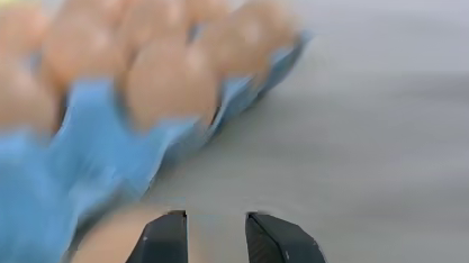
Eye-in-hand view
(1) Could a parallel gripper set to 6 centimeters close around the tan-orange egg at pixel (171, 81)? Return a boolean.
Solution: True
